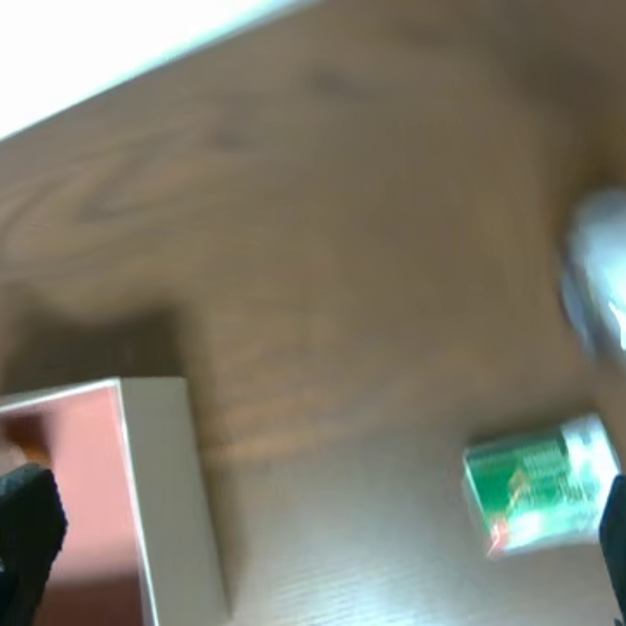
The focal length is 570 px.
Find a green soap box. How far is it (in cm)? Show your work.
Position in the image: (539, 477)
Endpoints: (476, 510), (619, 470)
Size in pixels = √((619 − 476)² + (510 − 470)²) = 148 px
Physical size ≈ 8.9 cm
Depth = focal length × physical size ÷ size in pixels = 570 × 8.9 ÷ 148 = 34.3 cm
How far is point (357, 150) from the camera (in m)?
0.431
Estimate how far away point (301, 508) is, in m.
0.416
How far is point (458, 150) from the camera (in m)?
0.411
